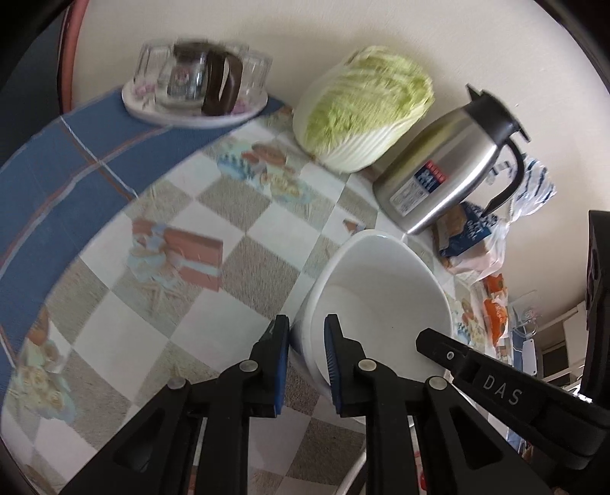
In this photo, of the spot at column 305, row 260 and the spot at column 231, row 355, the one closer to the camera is the spot at column 231, row 355.
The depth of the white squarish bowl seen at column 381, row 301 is 6.7 inches.
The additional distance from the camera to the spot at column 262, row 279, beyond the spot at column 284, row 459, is 2.8 inches.
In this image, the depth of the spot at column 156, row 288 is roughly 6.4 inches.
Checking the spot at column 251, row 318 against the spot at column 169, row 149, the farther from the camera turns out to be the spot at column 169, row 149.
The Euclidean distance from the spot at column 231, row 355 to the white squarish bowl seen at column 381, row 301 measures 4.9 inches.
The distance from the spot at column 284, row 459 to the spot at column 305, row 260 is 7.6 inches.
